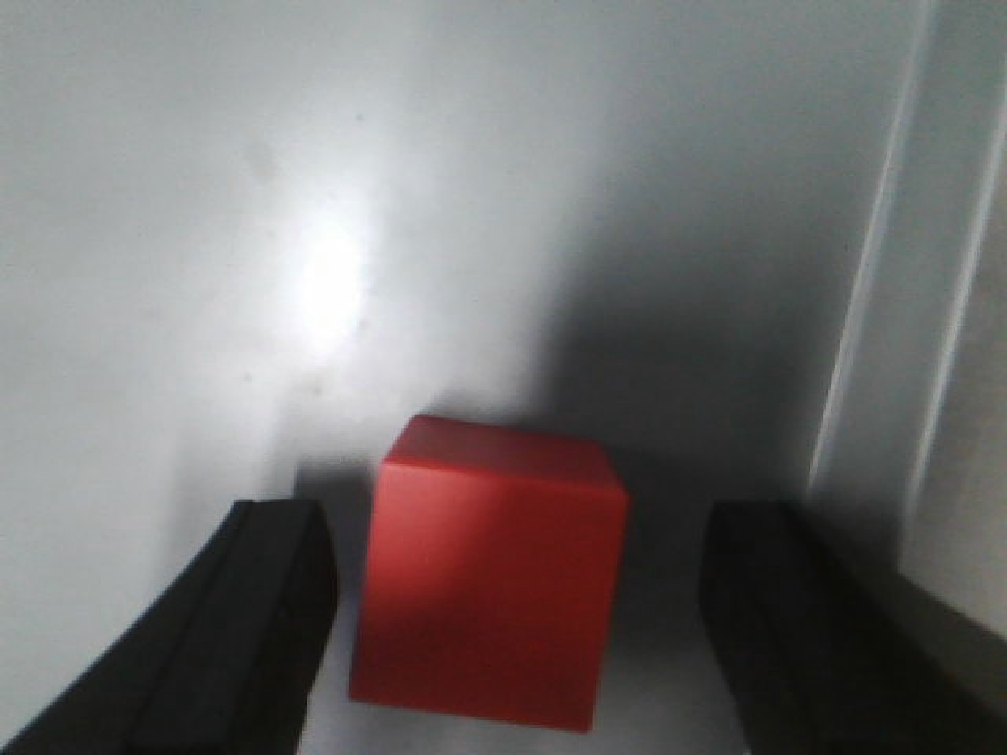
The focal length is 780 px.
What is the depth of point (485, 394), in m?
0.147
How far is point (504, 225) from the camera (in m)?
0.144
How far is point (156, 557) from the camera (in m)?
0.152
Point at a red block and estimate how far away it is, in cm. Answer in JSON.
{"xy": [497, 526], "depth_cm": 11.2}
